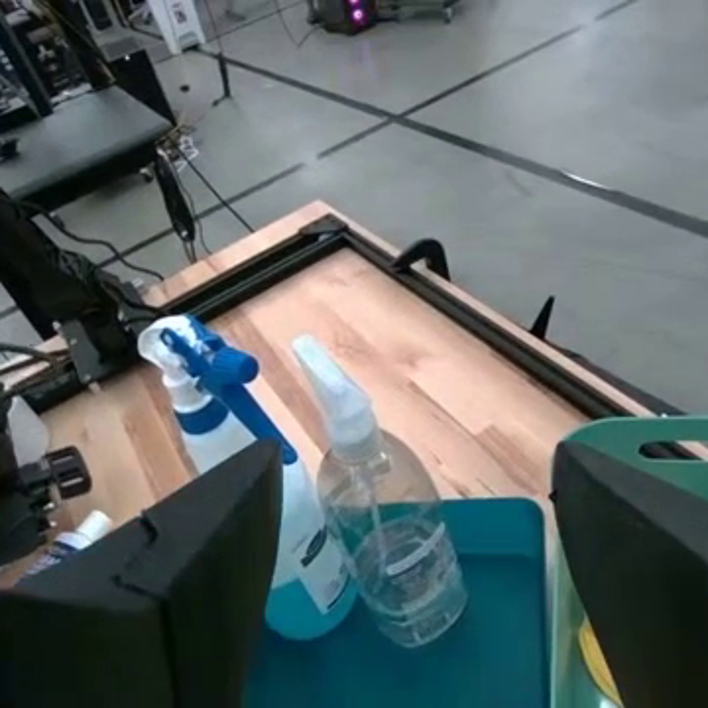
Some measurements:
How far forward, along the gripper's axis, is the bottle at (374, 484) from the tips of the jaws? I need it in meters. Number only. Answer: 0.253
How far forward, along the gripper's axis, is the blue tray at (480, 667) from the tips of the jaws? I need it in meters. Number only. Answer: 0.272
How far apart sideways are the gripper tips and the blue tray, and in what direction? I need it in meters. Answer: 0.079 right
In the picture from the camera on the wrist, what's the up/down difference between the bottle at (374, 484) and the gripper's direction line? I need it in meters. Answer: 0.161 down
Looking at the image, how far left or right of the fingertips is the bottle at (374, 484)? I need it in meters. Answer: 0.003 left
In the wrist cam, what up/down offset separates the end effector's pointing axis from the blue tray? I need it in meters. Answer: 0.332 down
